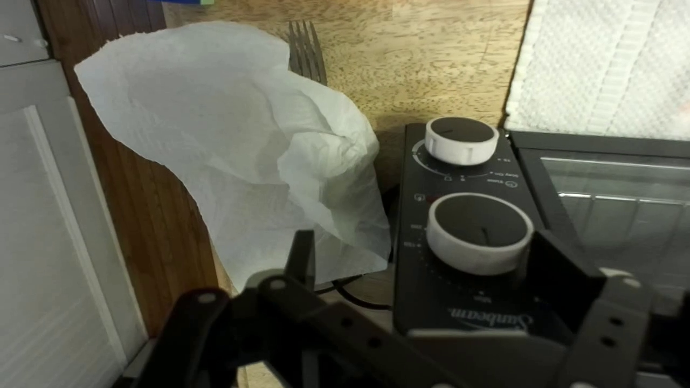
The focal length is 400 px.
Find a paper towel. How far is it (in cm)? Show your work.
Pixel: (262, 138)
Edges: (161, 31), (359, 273)
Apparent size = √((359 − 161)² + (273 − 31)²) = 313 px
Physical size ≈ 23.7 cm
Distance from the camera = focal length × physical size ÷ apparent size = 400 × 23.7 ÷ 313 = 30.3 cm
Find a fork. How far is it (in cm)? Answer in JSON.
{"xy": [308, 66], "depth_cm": 30.2}
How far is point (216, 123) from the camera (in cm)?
29.6
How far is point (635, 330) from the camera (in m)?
0.088
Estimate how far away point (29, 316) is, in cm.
129.0
